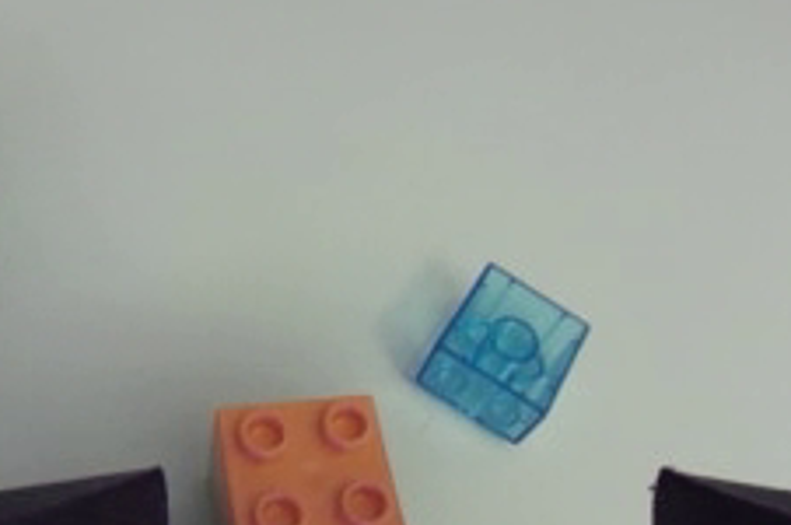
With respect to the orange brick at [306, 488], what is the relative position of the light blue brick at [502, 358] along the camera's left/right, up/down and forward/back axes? 0.041 m to the right / 0.019 m up / 0.052 m forward
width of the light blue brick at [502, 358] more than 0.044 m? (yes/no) no
